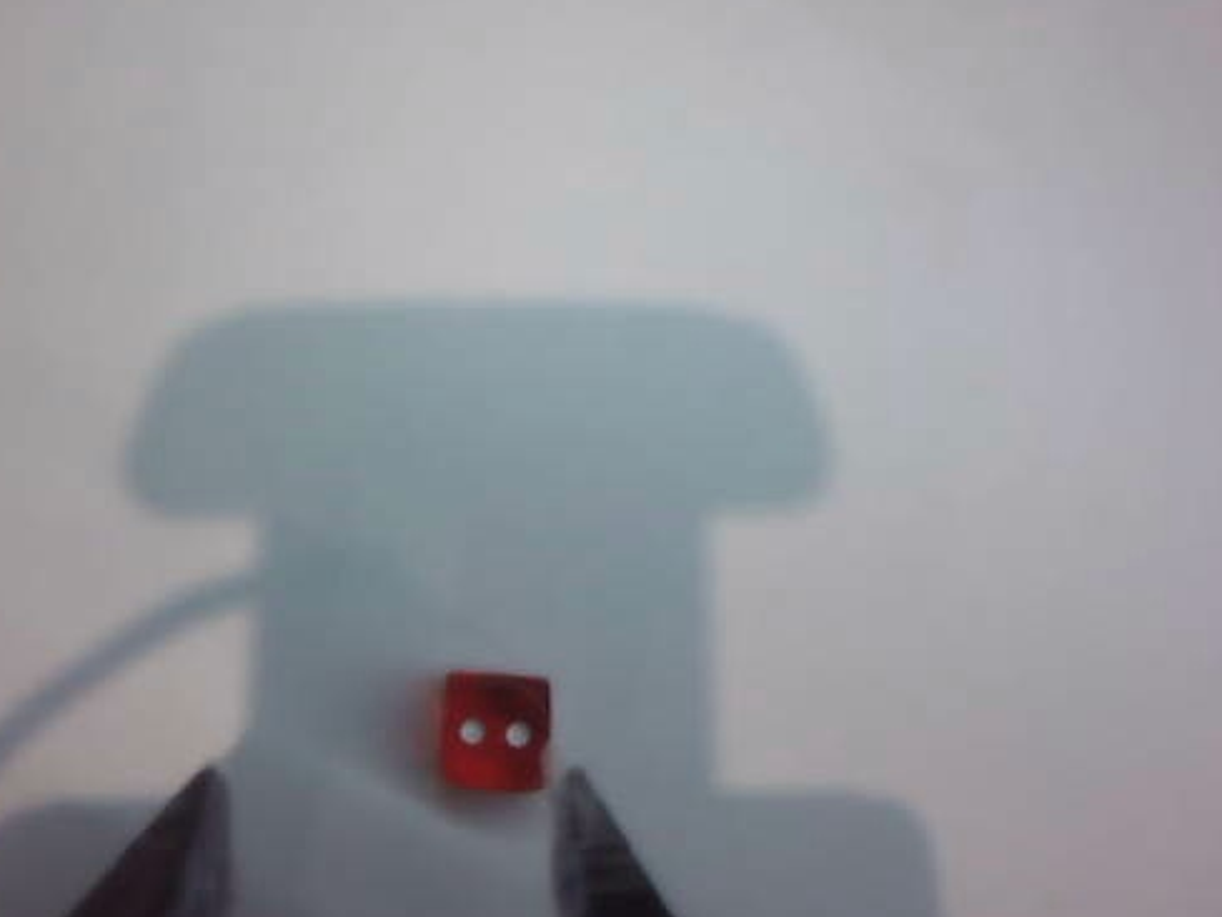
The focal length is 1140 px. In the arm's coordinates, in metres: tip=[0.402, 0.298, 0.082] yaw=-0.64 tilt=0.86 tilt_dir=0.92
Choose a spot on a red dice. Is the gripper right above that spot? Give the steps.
Red dice: pixel (494, 715)
Where the gripper would land: (420, 744)
Offset right in the picture ≈ 0.008 m
Offset up in the picture ≈ 0.004 m
Picture right, in the arm's axes = (cos(yaw), sin(yaw)) = (cos(-0.64), sin(-0.64)) = (0.802, -0.597)
Picture up, in the arm's axes = (-sin(yaw), cos(yaw)) = (0.597, 0.802)
Move = offset right · picture right + offset up · picture up = 0.008 · (0.802, -0.597) + 0.004 · (0.597, 0.802) = (0.009, -0.002) m
New position = tip + move = (0.402, 0.298) + (0.009, -0.002) = (0.411, 0.296) m
Length of the move = √(0.009² + (-0.002)²) = 0.009 m
Lined up (within 0.02 m)? 0.009 < 0.02, so yes
